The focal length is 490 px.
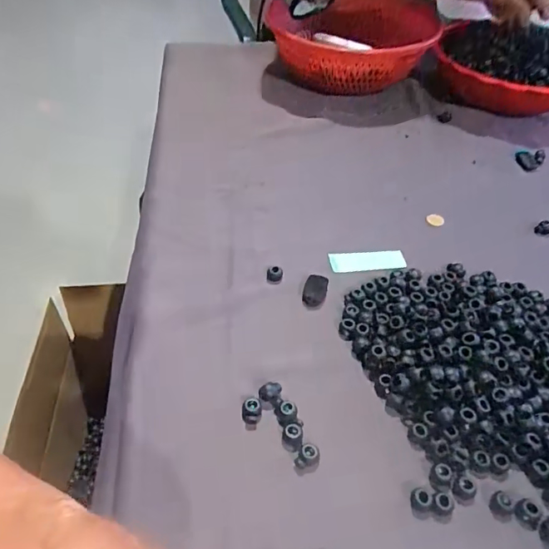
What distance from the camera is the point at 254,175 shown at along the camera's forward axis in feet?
1.98

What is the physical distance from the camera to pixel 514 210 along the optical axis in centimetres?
57.8

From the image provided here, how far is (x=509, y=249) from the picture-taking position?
21.32 inches

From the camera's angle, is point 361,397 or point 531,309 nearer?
point 361,397

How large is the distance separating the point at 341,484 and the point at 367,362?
0.10 m

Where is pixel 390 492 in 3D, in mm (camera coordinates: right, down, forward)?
(84, 158, 354)

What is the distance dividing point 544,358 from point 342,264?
0.20 metres

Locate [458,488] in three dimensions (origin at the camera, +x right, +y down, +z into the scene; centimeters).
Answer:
(13.2, 15.4, 35.1)

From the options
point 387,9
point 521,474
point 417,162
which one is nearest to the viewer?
point 521,474

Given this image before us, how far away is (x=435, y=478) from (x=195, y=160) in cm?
43.7

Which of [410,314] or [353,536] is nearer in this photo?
[353,536]

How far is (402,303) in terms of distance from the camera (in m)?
0.46

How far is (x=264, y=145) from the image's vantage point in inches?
25.40

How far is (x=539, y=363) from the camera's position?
41.1 centimetres

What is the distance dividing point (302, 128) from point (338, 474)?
1.551 feet

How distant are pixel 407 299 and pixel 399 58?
0.38 m

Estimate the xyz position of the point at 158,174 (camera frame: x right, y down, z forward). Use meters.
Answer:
(-0.140, -0.121, 0.588)

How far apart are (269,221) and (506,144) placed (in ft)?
1.21

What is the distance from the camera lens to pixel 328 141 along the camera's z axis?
2.183ft

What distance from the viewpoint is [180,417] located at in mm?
383

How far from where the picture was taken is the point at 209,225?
53.7 cm

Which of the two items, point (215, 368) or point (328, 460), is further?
point (215, 368)

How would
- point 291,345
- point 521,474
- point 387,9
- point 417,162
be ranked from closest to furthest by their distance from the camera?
point 521,474 → point 291,345 → point 417,162 → point 387,9
